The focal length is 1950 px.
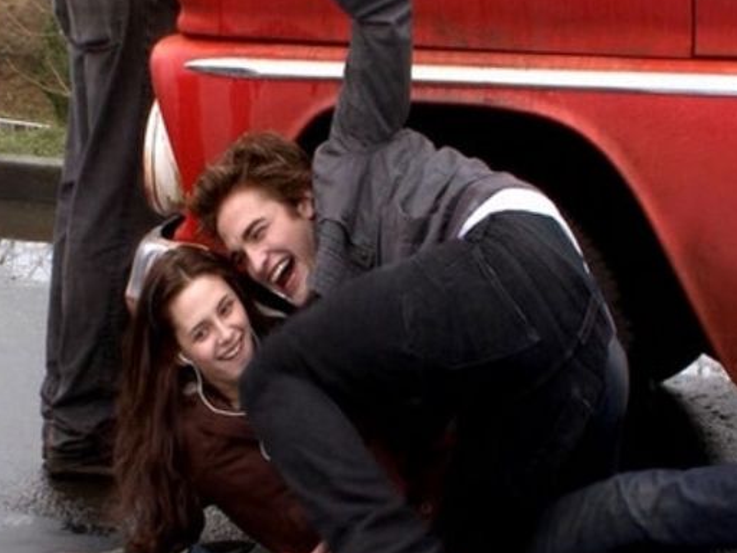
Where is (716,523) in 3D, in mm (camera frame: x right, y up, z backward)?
(555, -394, -3134)

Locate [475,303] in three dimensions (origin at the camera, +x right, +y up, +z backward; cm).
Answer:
(17, -4, -304)

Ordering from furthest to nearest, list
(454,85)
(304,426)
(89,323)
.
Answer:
(89,323) → (454,85) → (304,426)

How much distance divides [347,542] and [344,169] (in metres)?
0.65

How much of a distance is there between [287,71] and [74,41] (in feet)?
2.41

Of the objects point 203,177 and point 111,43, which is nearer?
point 203,177

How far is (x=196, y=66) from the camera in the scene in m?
3.77

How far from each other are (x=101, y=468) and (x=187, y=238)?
879 mm

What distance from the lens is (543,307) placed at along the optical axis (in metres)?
3.07

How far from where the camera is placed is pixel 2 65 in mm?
17480

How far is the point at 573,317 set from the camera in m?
3.12

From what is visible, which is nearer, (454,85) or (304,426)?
(304,426)

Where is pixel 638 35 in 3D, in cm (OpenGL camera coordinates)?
(48, 43, -347)

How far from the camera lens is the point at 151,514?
3445 millimetres

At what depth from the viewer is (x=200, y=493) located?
3472mm

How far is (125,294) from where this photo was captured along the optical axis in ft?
13.4

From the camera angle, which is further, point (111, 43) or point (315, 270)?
point (111, 43)

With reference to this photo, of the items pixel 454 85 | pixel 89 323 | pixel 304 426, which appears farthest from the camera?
pixel 89 323

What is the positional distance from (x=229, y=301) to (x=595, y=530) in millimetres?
738

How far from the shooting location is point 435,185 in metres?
3.23

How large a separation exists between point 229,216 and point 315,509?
60 cm

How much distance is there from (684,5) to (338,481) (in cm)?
107

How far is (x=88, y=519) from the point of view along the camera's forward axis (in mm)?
4205
